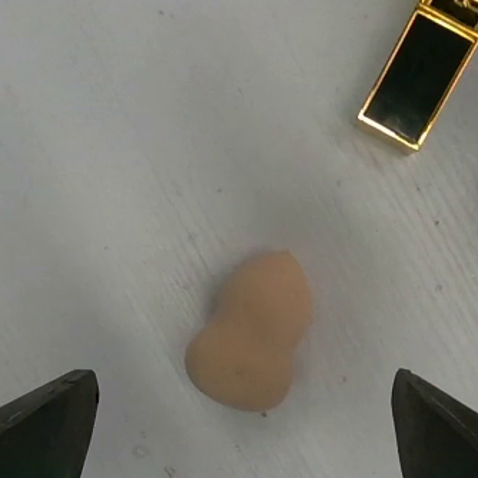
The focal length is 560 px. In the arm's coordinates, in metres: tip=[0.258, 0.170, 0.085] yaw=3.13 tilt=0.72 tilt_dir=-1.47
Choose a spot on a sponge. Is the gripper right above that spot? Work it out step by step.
Sponge: pixel (249, 331)
Going straight down, the gripper lands at: (258, 352)
Gap right in the picture ≈ -0.003 m
Gap up in the picture ≈ 0.007 m
Picture right, in the arm's axes = (cos(yaw), sin(yaw)) = (cos(3.13), sin(3.13)) = (-1.000, 0.012)
Picture up, in the arm's axes = (-sin(yaw), cos(yaw)) = (-0.012, -1.000)
Move = gap right * picture right + gap up * picture up = -0.003 * (-1.000, 0.012) + 0.007 * (-0.012, -1.000) = (0.003, -0.007) m
Goal = tip + move = (0.258, 0.170) + (0.003, -0.007) = (0.261, 0.163) m
Length of the move = sqrt(0.003^2 + (-0.007)^2) = 0.008 m
Lined up (within 0.02 m)? 0.008 < 0.02, so yes
